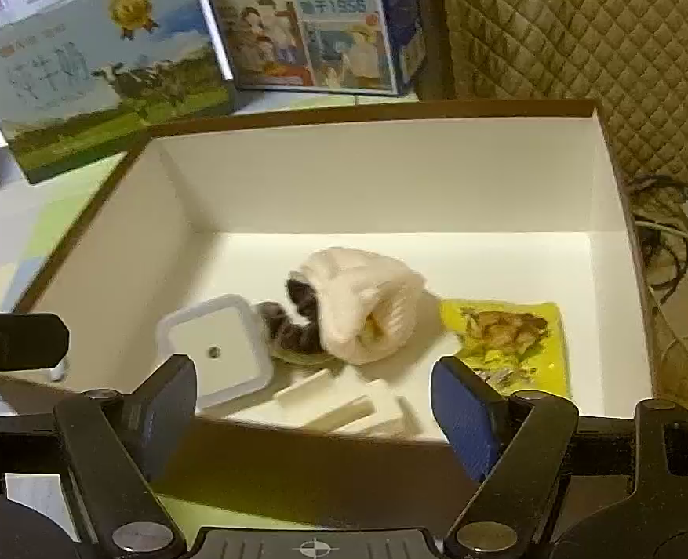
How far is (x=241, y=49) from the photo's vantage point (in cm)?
65.5

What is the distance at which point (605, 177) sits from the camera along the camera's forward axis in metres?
0.343

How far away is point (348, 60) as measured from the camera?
2.000ft

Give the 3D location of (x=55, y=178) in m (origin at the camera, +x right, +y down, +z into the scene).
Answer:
(-0.350, -0.118, 0.645)

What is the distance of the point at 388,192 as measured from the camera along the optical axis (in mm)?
441

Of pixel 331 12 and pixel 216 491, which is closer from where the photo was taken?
pixel 216 491

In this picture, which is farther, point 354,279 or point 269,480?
point 354,279

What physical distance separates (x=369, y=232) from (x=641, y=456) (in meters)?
0.408

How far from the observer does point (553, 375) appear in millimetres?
342

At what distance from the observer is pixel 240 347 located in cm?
37.1

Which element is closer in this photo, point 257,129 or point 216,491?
point 216,491

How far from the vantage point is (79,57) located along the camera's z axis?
56.2 centimetres

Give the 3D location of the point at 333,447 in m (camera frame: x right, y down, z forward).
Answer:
(-0.004, 0.067, 0.229)

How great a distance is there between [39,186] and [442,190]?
49.4 centimetres

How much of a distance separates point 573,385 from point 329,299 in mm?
163

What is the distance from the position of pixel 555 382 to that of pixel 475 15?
49.7 centimetres

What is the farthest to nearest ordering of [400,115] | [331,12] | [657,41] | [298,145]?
[657,41] → [331,12] → [298,145] → [400,115]

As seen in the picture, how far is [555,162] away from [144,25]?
443 mm

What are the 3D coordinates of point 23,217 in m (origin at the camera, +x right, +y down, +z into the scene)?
(-0.370, -0.066, 0.605)

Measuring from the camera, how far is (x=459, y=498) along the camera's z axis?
244 millimetres

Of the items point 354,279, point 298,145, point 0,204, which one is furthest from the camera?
point 0,204

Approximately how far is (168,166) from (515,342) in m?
0.305

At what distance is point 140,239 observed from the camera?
17.29 inches
